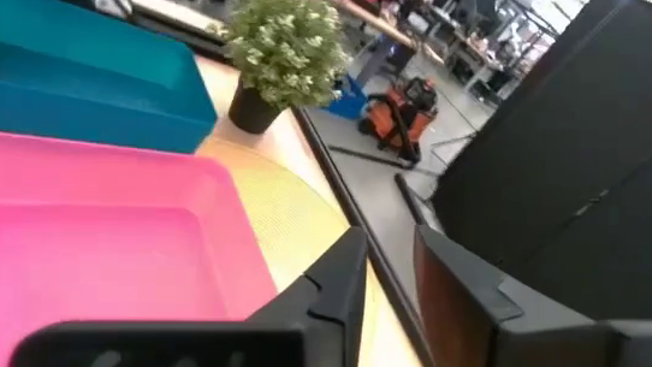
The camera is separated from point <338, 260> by 8.2 cm.
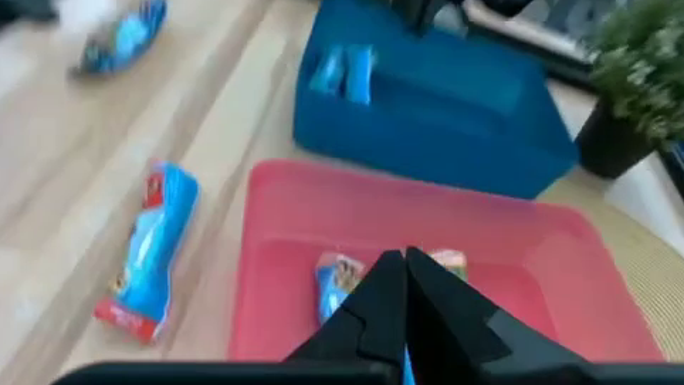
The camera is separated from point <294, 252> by 31.8 cm.
